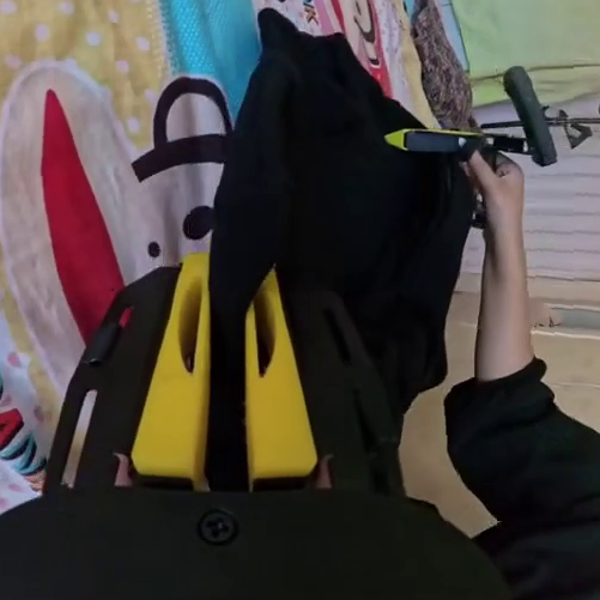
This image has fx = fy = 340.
The surface at <8, 0> sits 6.4 cm from the camera.
Taking the surface at <158, 436> as the reference, the surface at <62, 44> is farther away by 2.6 cm.
In this image, the surface at <531, 224> is behind the surface at <66, 311> by roughly 187.6 cm.
The camera is separated from the surface at <314, 419> by 7.5 cm.
The 3D distance between the surface at <66, 311> and the surface at <531, 224> comes to 255.7 cm.
